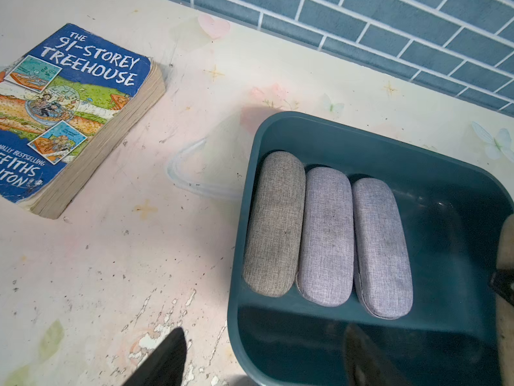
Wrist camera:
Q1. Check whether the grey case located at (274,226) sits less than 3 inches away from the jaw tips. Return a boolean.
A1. False

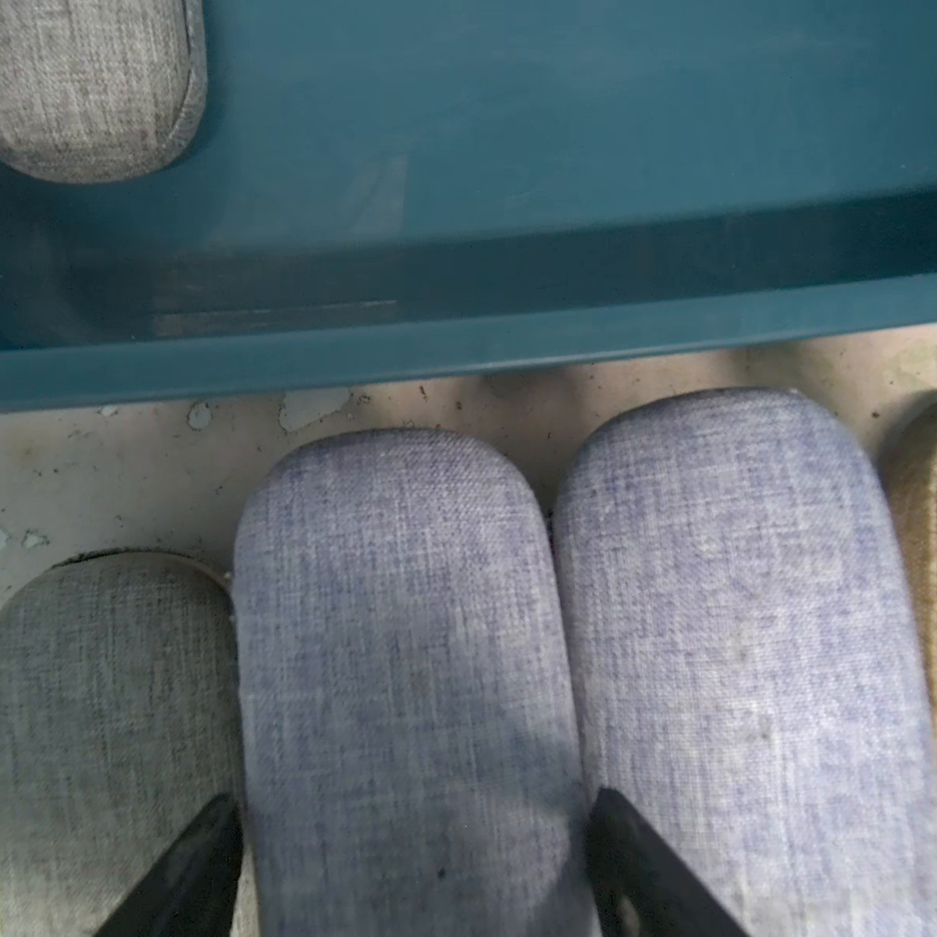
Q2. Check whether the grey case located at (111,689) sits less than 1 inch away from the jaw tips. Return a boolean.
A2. False

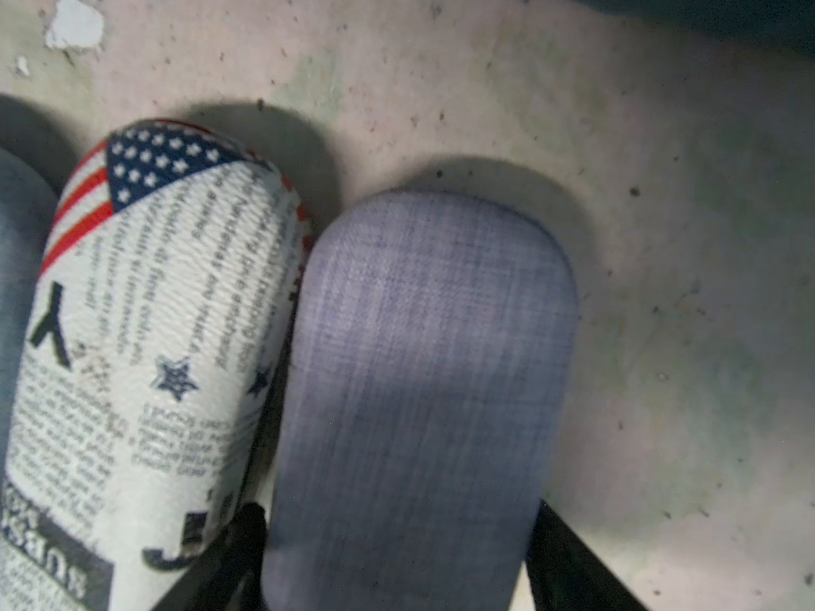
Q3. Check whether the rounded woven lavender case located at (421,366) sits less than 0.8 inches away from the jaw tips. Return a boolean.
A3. False

